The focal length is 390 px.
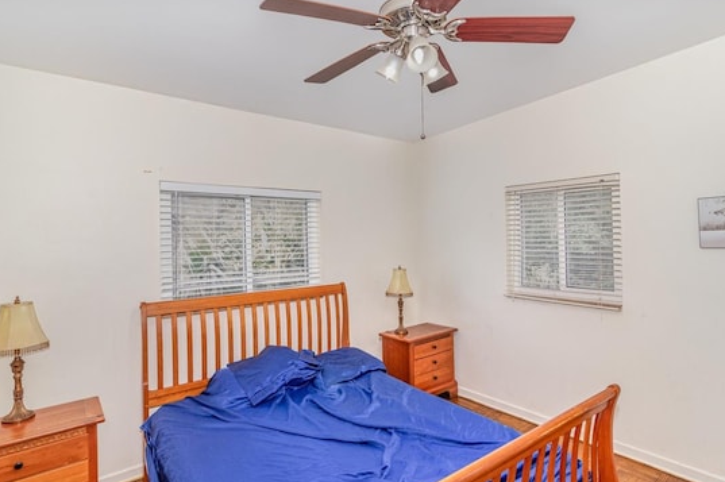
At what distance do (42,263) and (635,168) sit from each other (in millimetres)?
3848

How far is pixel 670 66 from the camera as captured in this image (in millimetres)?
2425

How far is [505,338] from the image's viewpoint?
345 centimetres

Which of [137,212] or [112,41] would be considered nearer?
[112,41]

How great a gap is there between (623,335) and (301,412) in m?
2.23

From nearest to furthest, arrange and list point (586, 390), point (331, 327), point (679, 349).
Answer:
point (679, 349)
point (586, 390)
point (331, 327)

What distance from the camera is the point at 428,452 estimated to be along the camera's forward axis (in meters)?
1.89

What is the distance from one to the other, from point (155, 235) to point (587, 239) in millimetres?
3175

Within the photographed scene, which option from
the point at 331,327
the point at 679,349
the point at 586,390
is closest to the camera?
the point at 679,349

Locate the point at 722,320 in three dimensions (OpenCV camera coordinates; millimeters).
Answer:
(2106, 465, 2272)

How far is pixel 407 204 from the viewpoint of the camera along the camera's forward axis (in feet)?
13.9

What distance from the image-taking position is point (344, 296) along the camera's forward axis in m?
3.54

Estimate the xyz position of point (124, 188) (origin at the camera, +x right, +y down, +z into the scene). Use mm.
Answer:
(-1621, -360, 2652)

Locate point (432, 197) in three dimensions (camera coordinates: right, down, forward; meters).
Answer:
(0.74, -0.46, 4.10)

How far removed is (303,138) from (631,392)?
3183 mm

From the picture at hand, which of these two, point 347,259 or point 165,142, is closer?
point 165,142

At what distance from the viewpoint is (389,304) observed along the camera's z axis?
4037mm

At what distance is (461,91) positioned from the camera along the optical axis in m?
2.88

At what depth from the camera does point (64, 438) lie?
2002 mm

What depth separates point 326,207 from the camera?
361 cm

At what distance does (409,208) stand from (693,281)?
8.17ft

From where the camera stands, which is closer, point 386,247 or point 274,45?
point 274,45

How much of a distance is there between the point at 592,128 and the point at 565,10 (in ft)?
4.02
